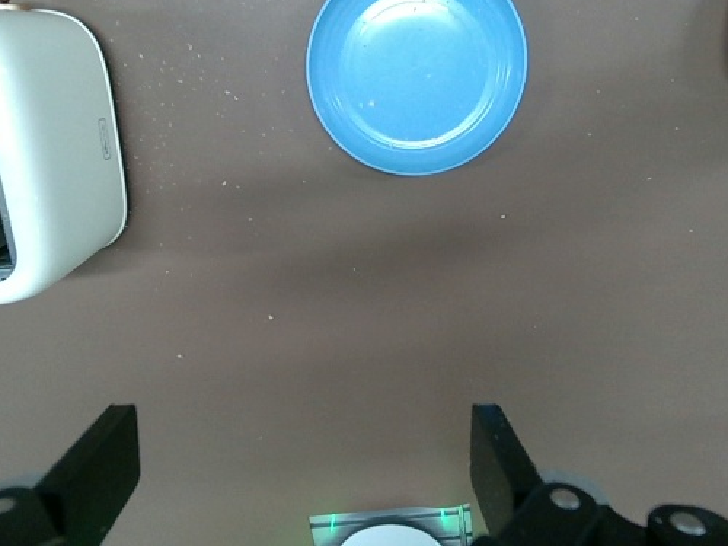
What direction should the gripper shift laterally to get closer to the blue plate at (x=417, y=58)?
right

Which horizontal direction does the toaster at (x=3, y=80) take toward the blue plate at (x=417, y=58) in this image, right or left?
right

So the gripper's too far from the blue plate at (x=417, y=58) — which way should it move in the image, up or down?
up

